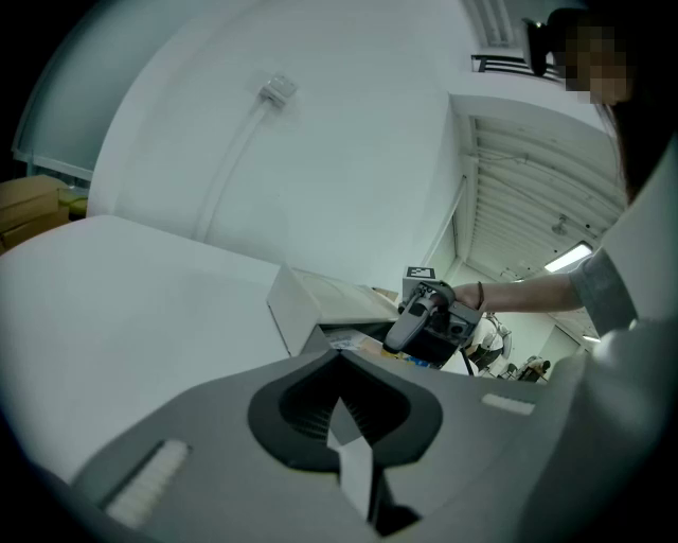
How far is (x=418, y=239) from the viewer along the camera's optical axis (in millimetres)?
1357

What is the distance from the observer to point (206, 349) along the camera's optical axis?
132mm

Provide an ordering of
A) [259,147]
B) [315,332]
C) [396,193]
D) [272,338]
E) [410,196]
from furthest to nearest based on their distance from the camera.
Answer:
[410,196] → [396,193] → [259,147] → [272,338] → [315,332]

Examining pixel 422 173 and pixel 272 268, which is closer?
pixel 272 268

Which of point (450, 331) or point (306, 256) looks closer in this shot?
point (450, 331)

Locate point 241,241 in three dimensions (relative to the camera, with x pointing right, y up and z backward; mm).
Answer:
(-323, 99, -474)

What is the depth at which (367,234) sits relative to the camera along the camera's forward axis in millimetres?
862

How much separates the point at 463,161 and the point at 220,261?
228.1 centimetres

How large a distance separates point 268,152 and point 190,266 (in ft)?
1.28

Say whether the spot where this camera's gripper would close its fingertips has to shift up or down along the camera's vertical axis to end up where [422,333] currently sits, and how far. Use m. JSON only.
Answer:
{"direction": "down", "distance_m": 0.047}

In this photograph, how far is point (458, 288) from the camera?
273 mm

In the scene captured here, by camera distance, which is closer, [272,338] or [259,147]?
[272,338]

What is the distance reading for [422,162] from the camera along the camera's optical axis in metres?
0.86

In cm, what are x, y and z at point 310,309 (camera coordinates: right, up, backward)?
(-3.3, -4.4, -18.2)

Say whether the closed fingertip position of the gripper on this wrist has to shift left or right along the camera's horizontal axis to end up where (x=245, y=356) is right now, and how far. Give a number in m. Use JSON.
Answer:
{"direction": "left", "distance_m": 0.116}

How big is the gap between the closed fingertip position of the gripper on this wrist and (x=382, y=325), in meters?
0.23

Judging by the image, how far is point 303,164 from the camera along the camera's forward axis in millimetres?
478

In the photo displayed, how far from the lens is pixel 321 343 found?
0.532 feet

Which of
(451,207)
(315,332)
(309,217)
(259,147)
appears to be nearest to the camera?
(315,332)

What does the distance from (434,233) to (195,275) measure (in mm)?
1972

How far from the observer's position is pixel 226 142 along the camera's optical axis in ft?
1.00

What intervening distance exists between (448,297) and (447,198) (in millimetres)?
1763

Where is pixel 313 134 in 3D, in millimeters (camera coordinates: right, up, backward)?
(-87, 462, -437)

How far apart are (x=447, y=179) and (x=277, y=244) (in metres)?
1.62

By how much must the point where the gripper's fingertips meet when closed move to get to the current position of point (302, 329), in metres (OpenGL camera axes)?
(-0.052, -0.017, -0.073)

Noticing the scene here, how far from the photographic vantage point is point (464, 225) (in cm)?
252.1

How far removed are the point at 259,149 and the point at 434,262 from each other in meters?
3.15
